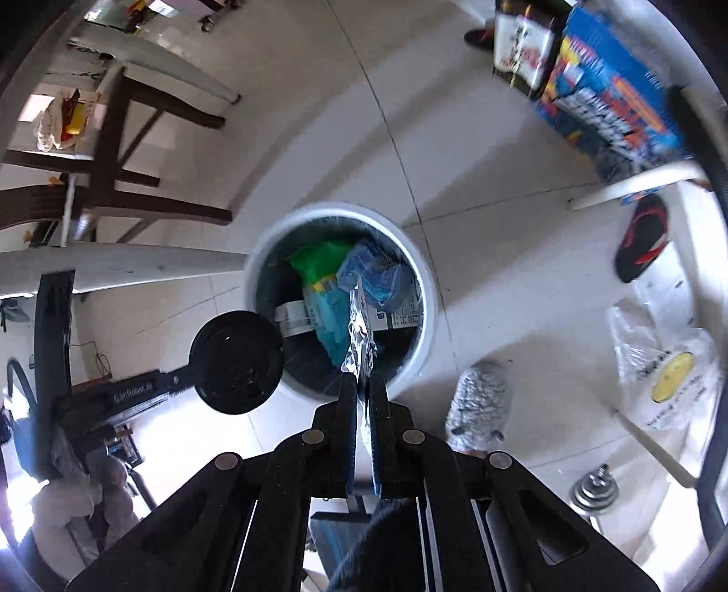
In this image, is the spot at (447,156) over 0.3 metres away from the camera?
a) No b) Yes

b

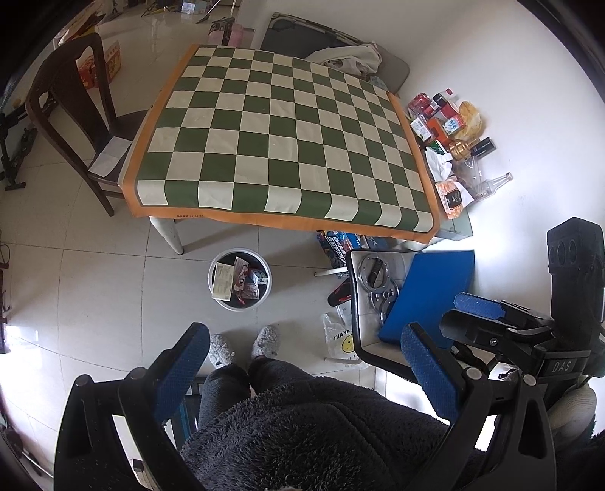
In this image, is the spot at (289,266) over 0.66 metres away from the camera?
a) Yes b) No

a

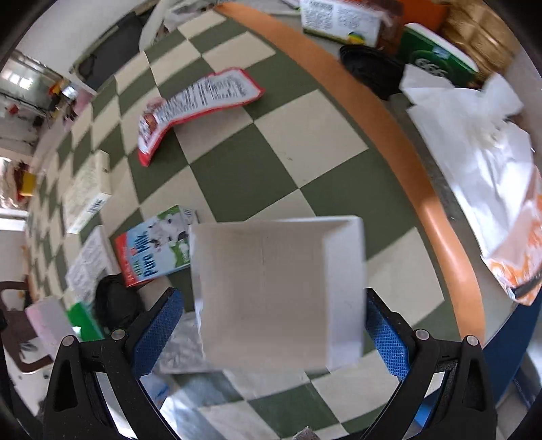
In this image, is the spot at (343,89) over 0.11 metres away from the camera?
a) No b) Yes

b

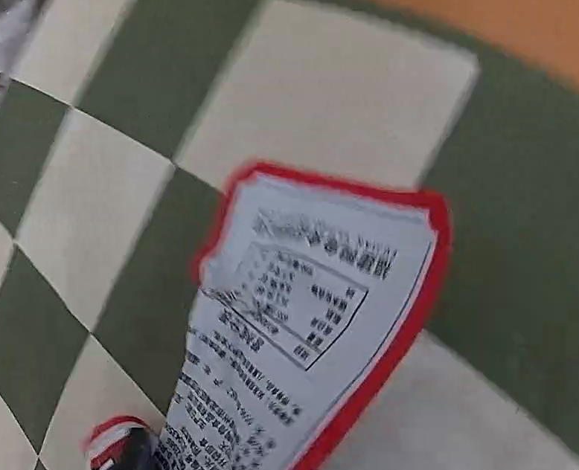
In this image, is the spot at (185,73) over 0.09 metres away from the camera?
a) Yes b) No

a

